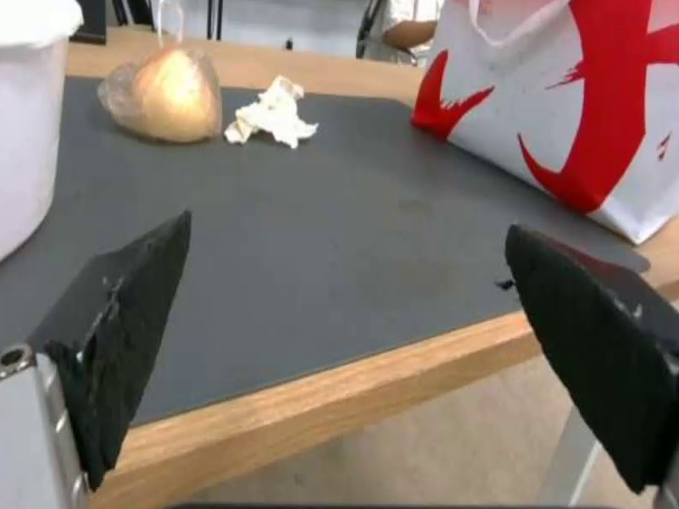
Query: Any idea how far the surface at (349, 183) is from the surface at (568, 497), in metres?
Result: I get 0.661 metres.
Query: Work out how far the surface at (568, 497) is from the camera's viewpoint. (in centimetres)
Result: It's roughly 75.5 centimetres from the lens.
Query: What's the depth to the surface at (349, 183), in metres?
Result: It's about 0.375 metres away.
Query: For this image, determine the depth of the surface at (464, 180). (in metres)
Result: About 0.446 metres.
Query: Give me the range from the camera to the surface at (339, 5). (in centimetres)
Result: It's 325.3 centimetres away.
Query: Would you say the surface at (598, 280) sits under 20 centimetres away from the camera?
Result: Yes
